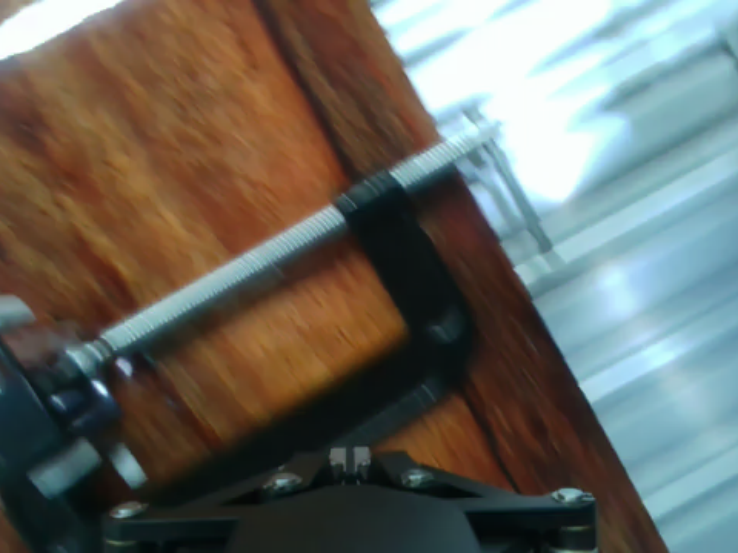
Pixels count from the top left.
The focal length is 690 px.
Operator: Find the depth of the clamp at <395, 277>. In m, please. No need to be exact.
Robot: Depth: 0.42 m.
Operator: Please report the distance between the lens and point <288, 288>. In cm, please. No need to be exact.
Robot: The camera is 42 cm from point <288, 288>.
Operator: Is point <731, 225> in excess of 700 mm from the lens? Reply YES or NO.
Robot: NO.
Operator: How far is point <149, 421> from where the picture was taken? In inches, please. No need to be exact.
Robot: 17 in or so.
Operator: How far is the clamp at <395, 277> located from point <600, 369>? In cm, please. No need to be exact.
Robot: Best guess: 14 cm.
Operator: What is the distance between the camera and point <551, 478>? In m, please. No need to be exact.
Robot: 0.43 m from the camera.
